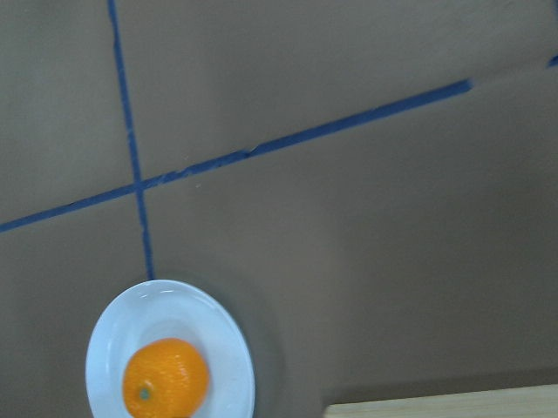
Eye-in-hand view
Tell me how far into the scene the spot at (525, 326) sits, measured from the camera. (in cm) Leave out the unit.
29.9
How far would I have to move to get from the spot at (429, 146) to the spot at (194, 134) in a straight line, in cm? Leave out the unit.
22.3
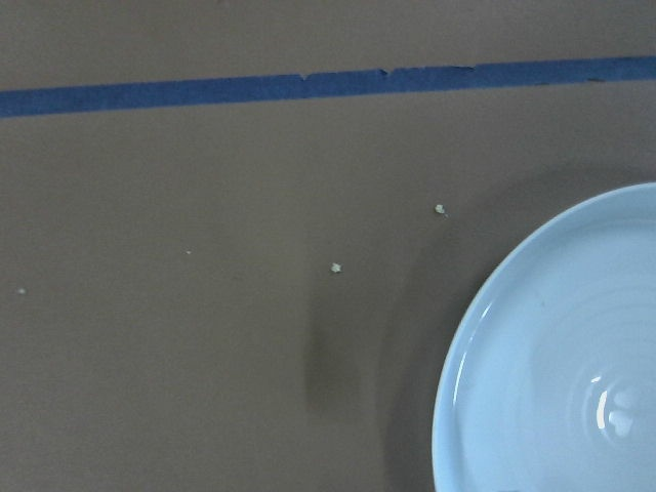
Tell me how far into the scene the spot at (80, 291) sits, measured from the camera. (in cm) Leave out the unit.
17.9
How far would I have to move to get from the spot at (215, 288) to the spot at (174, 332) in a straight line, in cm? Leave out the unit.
2.3
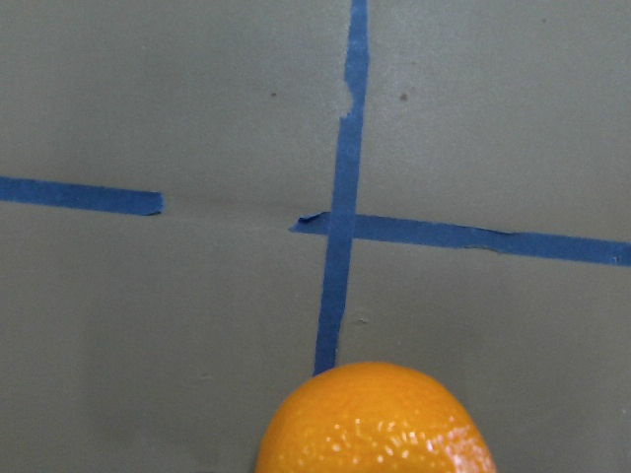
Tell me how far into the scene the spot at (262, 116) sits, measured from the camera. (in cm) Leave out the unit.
19.0
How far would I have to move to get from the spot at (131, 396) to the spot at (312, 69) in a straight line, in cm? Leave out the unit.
15.0
